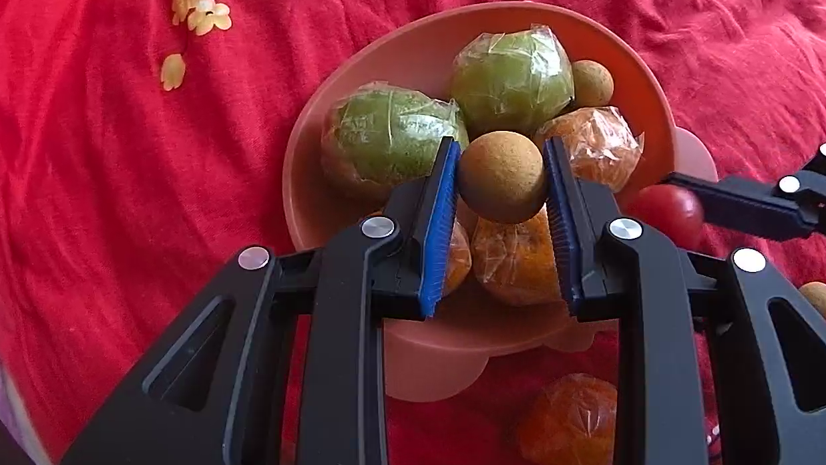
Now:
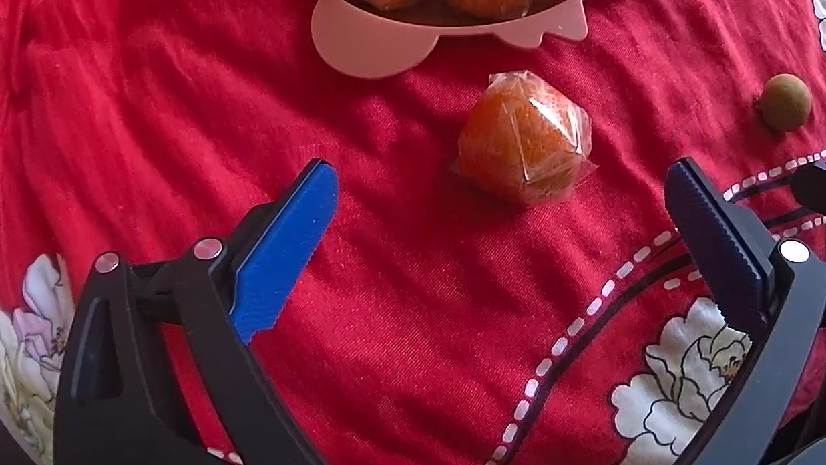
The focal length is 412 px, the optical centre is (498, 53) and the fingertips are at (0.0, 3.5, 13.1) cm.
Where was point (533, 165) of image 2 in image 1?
out of view
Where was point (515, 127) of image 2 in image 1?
[573, 438]
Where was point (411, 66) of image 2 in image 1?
[465, 387]
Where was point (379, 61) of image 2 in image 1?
[435, 385]
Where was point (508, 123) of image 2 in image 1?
[566, 436]
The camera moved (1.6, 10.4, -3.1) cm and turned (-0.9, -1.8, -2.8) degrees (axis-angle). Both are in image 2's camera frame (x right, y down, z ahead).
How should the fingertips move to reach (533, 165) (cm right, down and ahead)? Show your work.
Match in image 1: out of view, so can't triangulate
Depth ≈ 11.1 cm
Right of the camera = (x − centre x) × depth / focal length = (533 − 498) × 11.1 / 412 = 0.9 cm
Down from the camera = (y − centre y) × depth / focal length = (165 − 53) × 11.1 / 412 = 3.0 cm
Offset = (right, down, depth) − fingertips = (0.9, 3.0, 11.1) − (0.0, 3.5, 13.1) = (0.9, -0.5, -2.0) cm
Would closing now pinch that exact spot? yes
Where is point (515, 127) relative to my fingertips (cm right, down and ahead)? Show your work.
Match in image 1: (573, 438)
Lens distortion: too large to triangulate
Depth ≈ 11.4 cm
Right of the camera = (x − centre x) × depth / focal length = (515 − 498) × 11.4 / 412 = 0.5 cm
Down from the camera = (y − centre y) × depth / focal length = (127 − 53) × 11.4 / 412 = 2.0 cm
Offset = (right, down, depth) − fingertips = (0.5, 2.0, 11.4) − (0.0, 3.5, 13.1) = (0.5, -1.5, -1.7) cm
Would closing now pinch that exact spot? no
